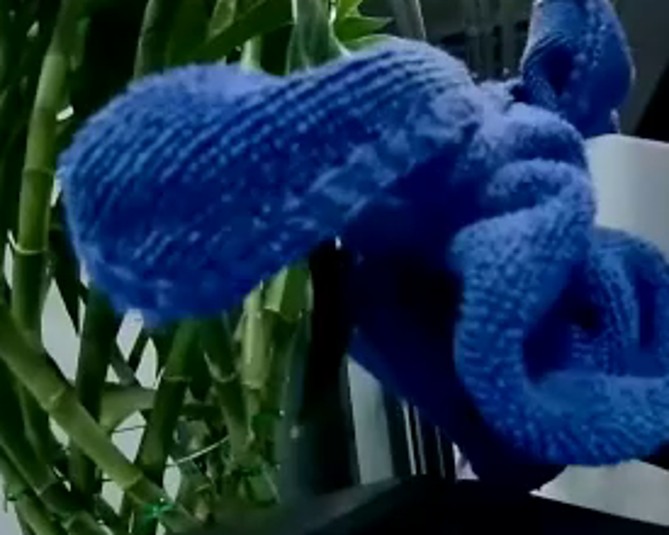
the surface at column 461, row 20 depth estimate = 211.4cm.
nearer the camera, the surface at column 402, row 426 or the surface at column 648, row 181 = The surface at column 648, row 181.
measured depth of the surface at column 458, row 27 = 217.0cm.
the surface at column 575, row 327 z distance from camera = 5.3cm.
